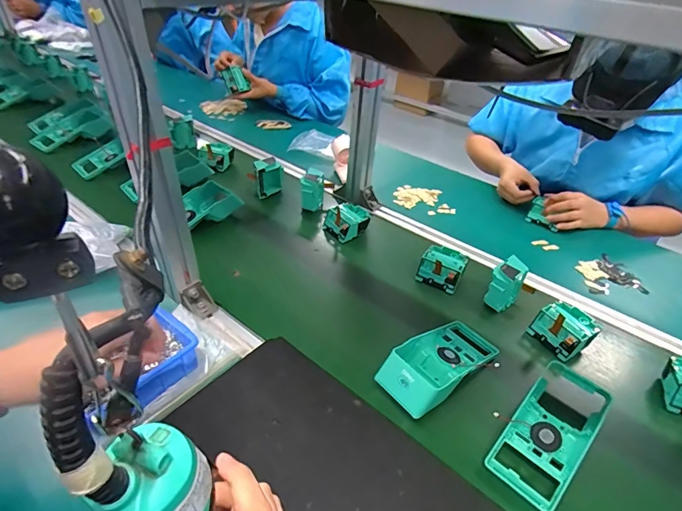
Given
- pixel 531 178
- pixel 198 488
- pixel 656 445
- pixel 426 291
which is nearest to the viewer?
pixel 198 488

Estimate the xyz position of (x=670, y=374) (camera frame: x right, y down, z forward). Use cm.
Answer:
(46.2, 16.7, 54.4)

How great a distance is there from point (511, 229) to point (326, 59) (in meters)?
0.818

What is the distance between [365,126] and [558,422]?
62.5 centimetres

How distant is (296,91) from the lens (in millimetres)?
1294

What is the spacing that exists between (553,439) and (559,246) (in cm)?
47.5

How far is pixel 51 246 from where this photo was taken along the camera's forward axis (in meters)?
0.086

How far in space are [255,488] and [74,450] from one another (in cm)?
15.9

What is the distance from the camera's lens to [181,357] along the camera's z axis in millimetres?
496

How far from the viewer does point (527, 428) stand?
1.550 feet

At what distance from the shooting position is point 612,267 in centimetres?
77.3

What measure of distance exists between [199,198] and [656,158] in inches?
37.75

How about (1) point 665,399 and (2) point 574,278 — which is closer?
(1) point 665,399

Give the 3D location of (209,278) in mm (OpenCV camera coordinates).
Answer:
(-260, 46, 791)

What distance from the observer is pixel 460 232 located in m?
0.869

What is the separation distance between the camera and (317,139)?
1.133 metres

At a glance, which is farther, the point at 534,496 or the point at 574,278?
the point at 574,278

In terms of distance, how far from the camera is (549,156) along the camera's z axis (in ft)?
3.145

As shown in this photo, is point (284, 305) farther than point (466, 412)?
Yes

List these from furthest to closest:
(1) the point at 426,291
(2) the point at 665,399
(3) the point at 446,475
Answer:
1. (1) the point at 426,291
2. (2) the point at 665,399
3. (3) the point at 446,475

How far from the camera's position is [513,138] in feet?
3.424

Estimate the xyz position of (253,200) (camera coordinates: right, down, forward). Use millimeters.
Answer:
(-194, -120, 887)

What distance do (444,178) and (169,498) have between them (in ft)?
3.196
